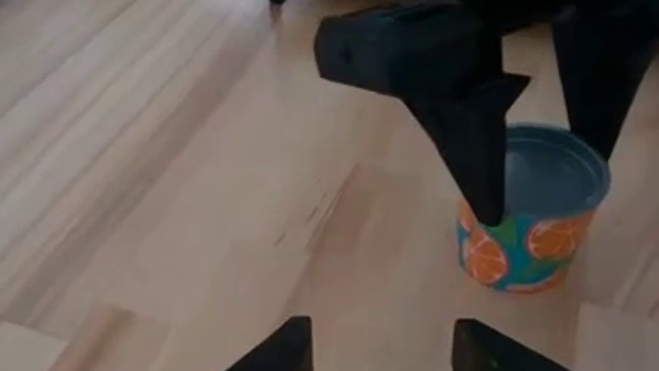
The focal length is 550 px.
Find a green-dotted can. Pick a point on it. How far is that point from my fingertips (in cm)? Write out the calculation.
Where the fingertips would meet: pixel (391, 348), depth ≈ 11.0 cm
Green-dotted can: pixel (515, 254), depth ≈ 26.1 cm
Ahead = object depth − fingertip depth = 26.1 − 11.0 = 15.1 cm
Right of the fingertips ≈ 7.3 cm
Down from the fingertips ≈ -1.8 cm
Distance = √(ahead² + right² + down²) = √(15.1² + 7.3² + (-1.8)²) = 16.9 cm
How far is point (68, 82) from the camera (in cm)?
41.3
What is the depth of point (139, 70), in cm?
41.9
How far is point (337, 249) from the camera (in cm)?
30.6
